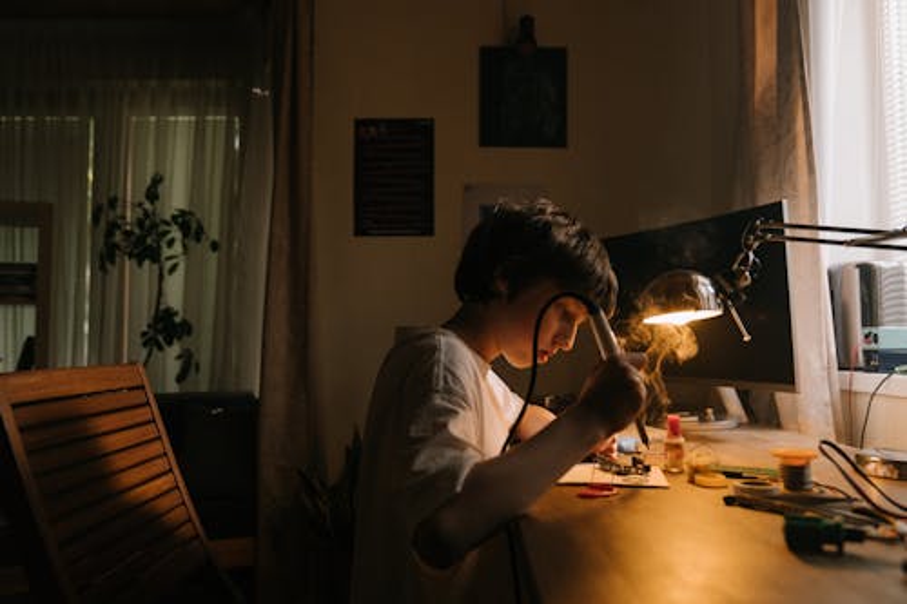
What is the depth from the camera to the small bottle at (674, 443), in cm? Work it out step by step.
Opposite edges: (674, 414), (674, 473)
Physical span parallel to the image plane ≈ 11.8 cm
Apparent span = 473 − 414 = 59 px
Focal length ≈ 650 px
Distance = focal length × physical span ÷ apparent span = 650 × 11.8 ÷ 59 = 130.0 cm
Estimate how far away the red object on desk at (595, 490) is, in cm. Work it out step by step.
Opposite edges: (577, 494), (617, 491)
Physical span parallel to the image plane ≈ 6.6 cm
Apparent span = √((617 − 577)² + (494 − 491)²) = 40 px
Distance = focal length × physical span ÷ apparent span = 650 × 6.6 ÷ 40 = 107.2 cm
